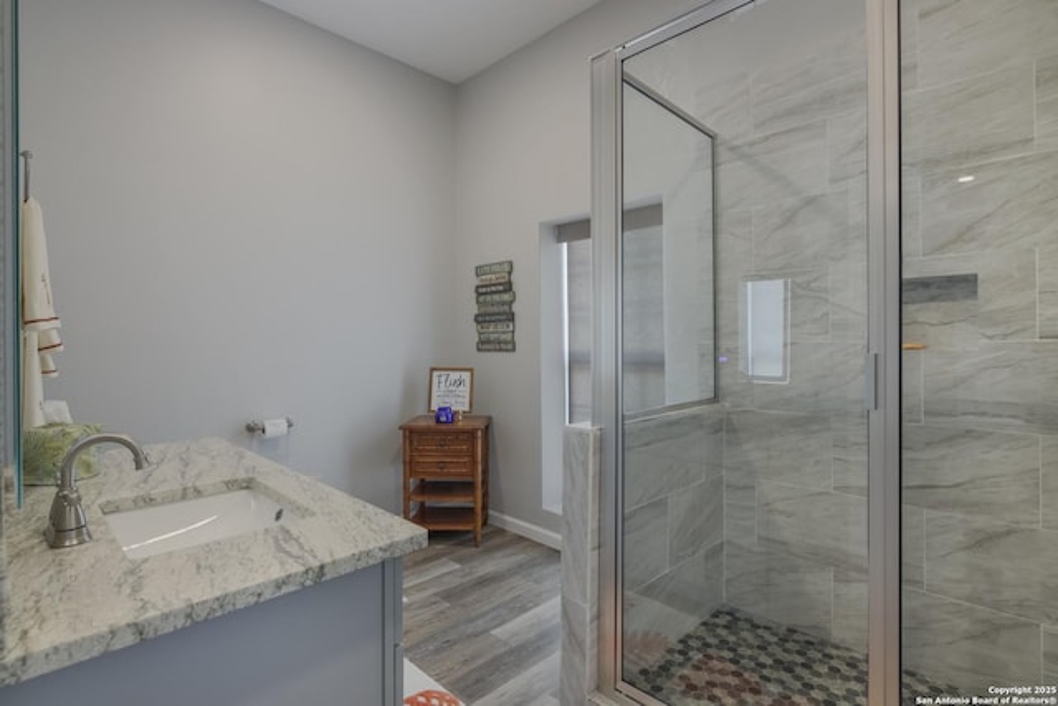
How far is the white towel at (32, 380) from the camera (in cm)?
139.9
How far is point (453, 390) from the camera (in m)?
3.34
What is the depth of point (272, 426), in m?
2.67
